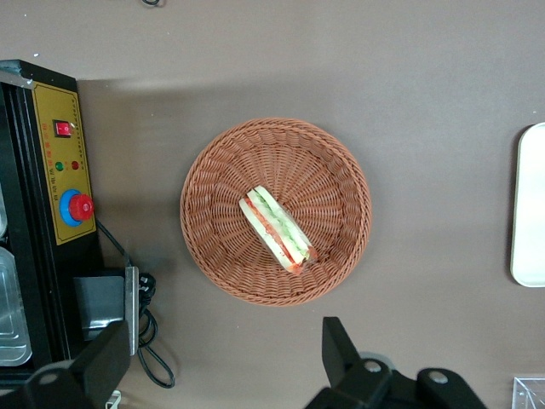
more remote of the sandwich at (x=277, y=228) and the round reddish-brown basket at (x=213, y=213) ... the round reddish-brown basket
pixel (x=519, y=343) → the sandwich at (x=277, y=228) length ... 477 mm
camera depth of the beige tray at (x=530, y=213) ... 527 mm
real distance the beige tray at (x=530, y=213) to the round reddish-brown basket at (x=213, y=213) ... 514 mm
